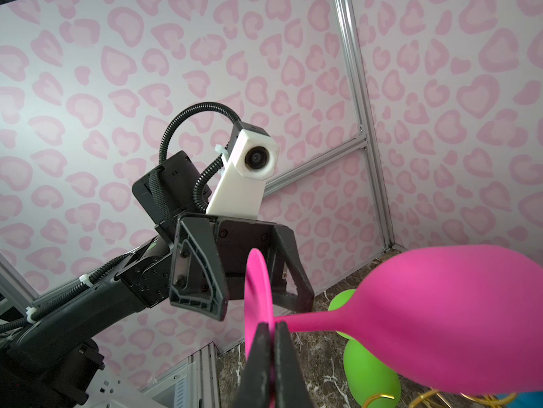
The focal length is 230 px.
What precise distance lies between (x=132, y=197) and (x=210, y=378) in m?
0.529

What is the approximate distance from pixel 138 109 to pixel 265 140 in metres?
0.520

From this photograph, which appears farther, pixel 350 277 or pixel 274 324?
pixel 350 277

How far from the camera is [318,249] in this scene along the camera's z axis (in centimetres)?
82.2

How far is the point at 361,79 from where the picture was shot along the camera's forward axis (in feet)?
2.229

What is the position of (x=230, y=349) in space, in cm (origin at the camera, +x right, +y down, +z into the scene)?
(-13.9, 46.6, 77.9)

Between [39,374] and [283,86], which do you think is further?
[283,86]

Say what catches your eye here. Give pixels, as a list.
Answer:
- wine glass (457, 318)

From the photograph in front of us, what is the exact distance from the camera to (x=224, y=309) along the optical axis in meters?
0.128

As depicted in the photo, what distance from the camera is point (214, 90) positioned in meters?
0.601

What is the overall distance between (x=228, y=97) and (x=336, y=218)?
1.671ft

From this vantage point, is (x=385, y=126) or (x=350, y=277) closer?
(x=385, y=126)

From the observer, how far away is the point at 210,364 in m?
0.698

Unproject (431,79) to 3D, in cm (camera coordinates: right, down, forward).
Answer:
(36.3, -26.4, 51.9)

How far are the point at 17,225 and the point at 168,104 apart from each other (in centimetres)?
44.5

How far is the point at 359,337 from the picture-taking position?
0.129 metres

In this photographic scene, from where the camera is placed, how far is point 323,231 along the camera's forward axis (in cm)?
81.1

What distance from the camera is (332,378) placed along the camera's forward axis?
1.785ft
